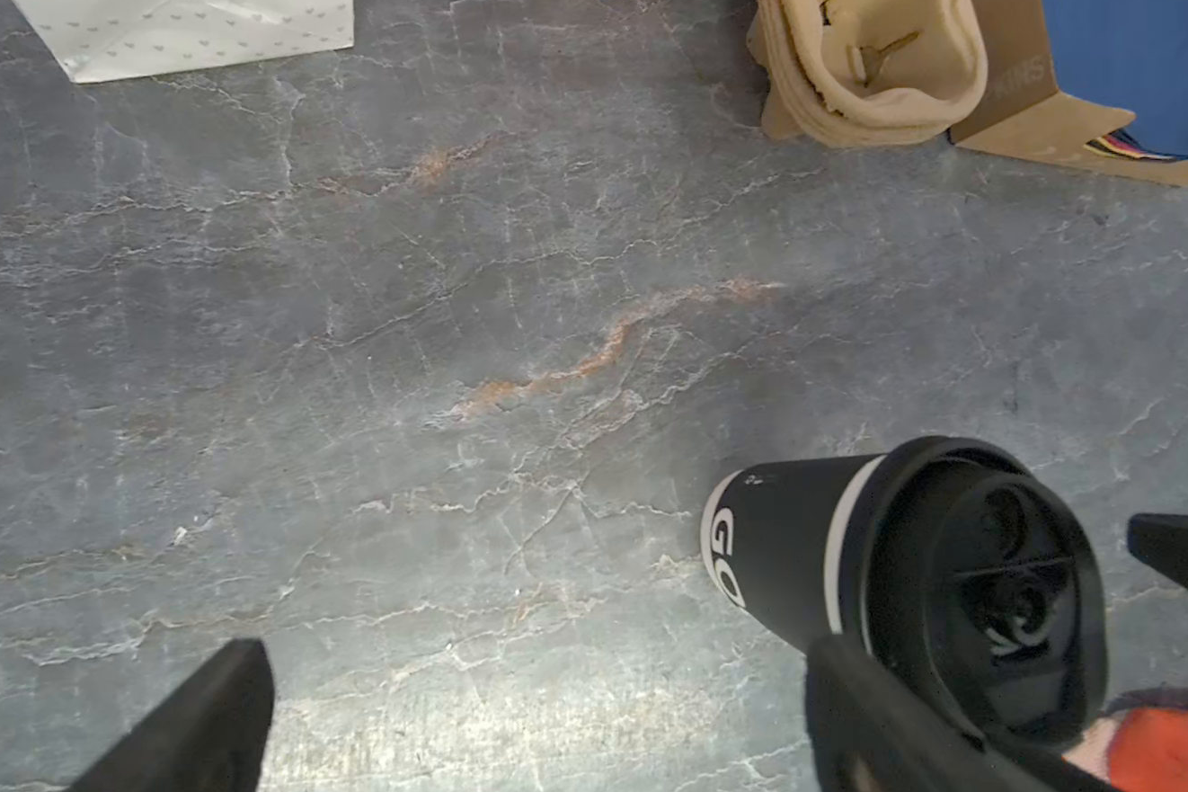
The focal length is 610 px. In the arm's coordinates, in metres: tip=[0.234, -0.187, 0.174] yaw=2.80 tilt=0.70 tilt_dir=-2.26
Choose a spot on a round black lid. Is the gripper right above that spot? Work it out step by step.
Round black lid: at (995, 595)
Going straight down, the gripper lands at: (408, 540)
Offset right in the picture ≈ 0.149 m
Offset up in the picture ≈ -0.004 m
Picture right, in the arm's axes = (cos(yaw), sin(yaw)) = (cos(2.80), sin(2.80)) = (-0.942, 0.335)
Picture up, in the arm's axes = (-sin(yaw), cos(yaw)) = (-0.335, -0.942)
Move = offset right × picture right + offset up × picture up = 0.149 × (-0.942, 0.335) + (-0.004) × (-0.335, -0.942) = (-0.139, 0.054) m
New position = tip + move = (0.234, -0.187) + (-0.139, 0.054) = (0.095, -0.133) m
Length of the move = √((-0.139)² + 0.054²) = 0.149 m
Lined up (within 0.02 m)? 0.149 ≥ 0.02, so no
